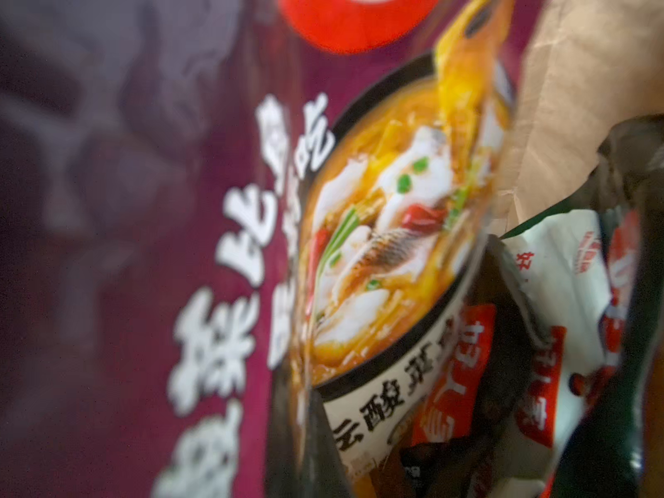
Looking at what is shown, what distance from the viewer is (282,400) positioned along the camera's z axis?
0.07 meters

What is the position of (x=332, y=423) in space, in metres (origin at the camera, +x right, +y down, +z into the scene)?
(-0.001, 0.066, 0.115)

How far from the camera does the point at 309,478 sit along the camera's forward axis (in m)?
0.06

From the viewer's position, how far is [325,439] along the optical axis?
0.07 metres

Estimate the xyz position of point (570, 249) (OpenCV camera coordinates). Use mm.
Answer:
(113, 0, 148)

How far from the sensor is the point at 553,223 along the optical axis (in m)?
0.17

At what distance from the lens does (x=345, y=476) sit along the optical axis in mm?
62

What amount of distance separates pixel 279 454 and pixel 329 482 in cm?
1.3

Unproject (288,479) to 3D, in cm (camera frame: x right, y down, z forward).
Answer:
(-1.0, 4.7, 6.0)

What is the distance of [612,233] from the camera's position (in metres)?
0.14

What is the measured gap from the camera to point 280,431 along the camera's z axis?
0.07m

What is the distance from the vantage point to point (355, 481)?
0.397 feet

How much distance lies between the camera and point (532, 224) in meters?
0.18
